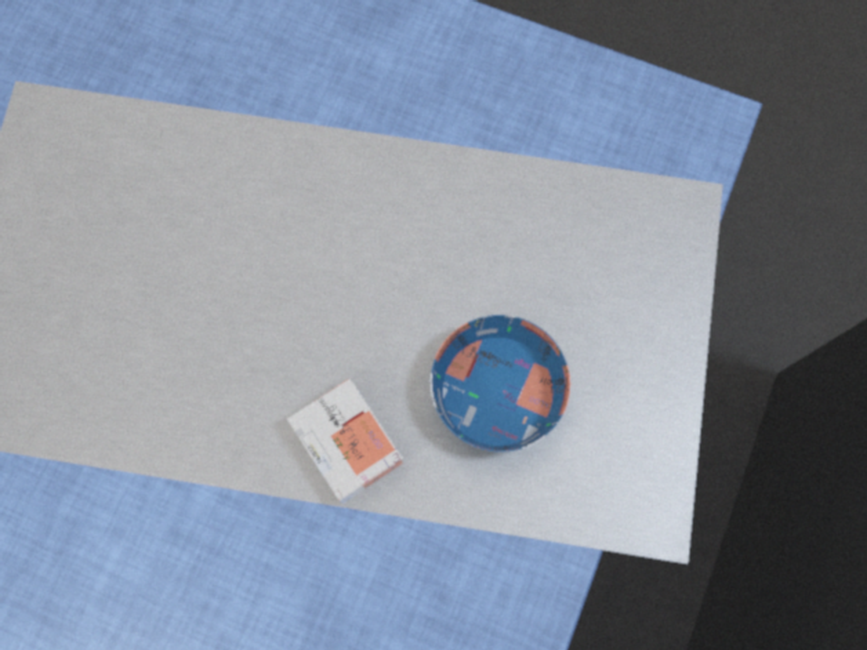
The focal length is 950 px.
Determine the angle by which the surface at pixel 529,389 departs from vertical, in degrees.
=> 90 degrees.
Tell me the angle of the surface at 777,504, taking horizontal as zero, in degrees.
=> 90 degrees.
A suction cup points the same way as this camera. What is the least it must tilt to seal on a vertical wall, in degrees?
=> 75 degrees.
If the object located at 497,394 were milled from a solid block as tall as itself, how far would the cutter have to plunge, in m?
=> 0.04 meters.
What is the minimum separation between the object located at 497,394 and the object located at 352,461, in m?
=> 0.04 meters.
